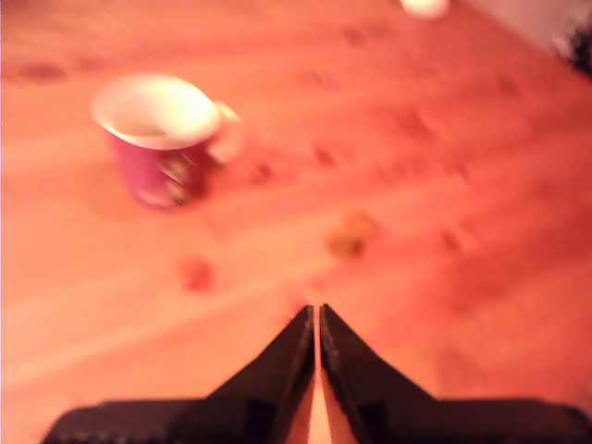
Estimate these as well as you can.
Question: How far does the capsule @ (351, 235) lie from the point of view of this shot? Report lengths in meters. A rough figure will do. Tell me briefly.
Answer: Approximately 0.37 metres.

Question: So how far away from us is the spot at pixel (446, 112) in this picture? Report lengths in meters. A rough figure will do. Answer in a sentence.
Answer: That's 0.52 metres.

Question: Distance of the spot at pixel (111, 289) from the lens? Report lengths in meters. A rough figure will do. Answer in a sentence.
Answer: It's roughly 0.31 metres from the lens.

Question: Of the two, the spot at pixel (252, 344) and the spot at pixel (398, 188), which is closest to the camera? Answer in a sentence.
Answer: The spot at pixel (252, 344) sits closer.

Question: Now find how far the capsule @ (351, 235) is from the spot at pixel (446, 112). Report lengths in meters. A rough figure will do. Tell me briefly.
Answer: Best guess: 0.25 metres.

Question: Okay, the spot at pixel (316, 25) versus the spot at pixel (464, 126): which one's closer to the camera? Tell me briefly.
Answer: Looks like the spot at pixel (464, 126).

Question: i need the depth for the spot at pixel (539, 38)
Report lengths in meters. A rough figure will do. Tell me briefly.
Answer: Approximately 0.71 metres.

